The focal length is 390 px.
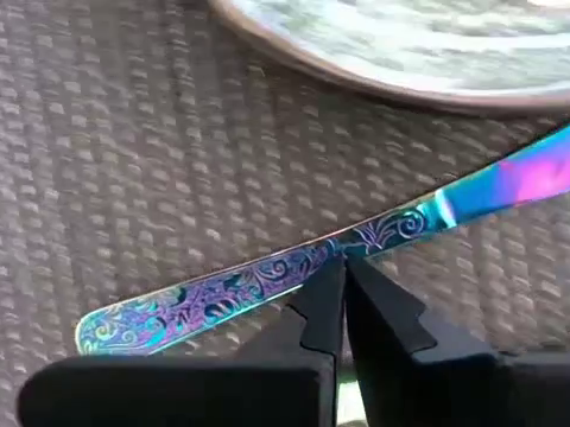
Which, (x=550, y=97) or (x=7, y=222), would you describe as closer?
(x=550, y=97)

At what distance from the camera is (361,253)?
113mm

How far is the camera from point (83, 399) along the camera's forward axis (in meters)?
0.036

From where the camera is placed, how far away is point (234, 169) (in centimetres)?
11.9

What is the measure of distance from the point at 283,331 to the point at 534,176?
3.41 inches

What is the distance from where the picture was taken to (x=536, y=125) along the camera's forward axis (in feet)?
0.340

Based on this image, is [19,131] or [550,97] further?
[19,131]

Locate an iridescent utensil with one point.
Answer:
(296, 279)

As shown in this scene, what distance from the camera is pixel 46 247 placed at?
0.130 meters

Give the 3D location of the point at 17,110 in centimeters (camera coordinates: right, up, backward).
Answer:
(-8.6, 3.3, -13.1)

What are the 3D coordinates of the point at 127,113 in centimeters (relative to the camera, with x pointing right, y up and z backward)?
(-4.9, 3.1, -12.5)

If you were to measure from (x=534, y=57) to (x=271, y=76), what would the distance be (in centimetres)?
7.5

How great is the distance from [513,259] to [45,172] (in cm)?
14.6

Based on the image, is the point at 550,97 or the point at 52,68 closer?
the point at 550,97

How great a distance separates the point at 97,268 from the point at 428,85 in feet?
0.376

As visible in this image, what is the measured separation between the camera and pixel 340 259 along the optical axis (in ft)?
0.335

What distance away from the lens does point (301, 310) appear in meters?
0.072

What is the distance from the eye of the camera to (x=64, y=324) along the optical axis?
12.9cm
